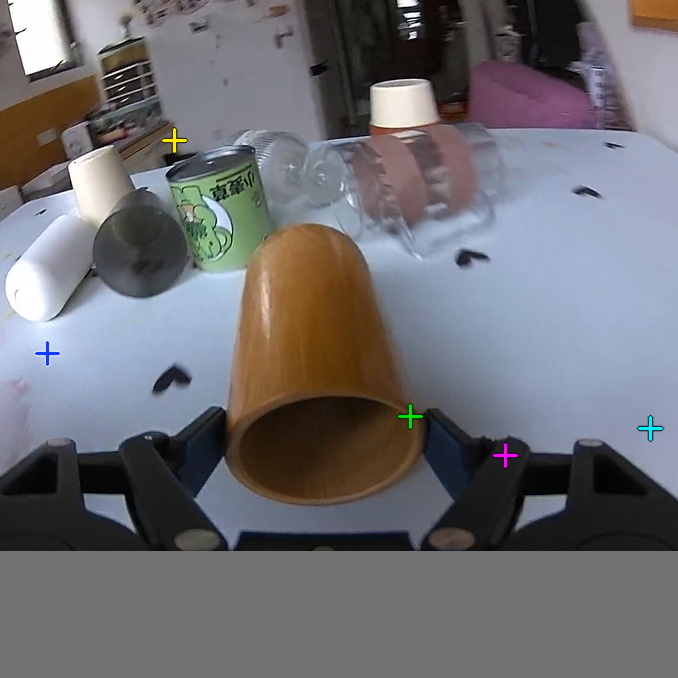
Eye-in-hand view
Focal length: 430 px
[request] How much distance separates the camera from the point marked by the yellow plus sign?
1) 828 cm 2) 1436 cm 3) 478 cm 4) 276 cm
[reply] 4)
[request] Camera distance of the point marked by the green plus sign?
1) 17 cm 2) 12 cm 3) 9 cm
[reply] 2)
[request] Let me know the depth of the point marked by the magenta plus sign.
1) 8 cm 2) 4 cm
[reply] 1)
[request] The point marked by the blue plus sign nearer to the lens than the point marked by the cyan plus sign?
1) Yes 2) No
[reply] 2)
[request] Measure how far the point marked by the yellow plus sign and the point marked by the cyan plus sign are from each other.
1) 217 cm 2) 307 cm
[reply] 2)
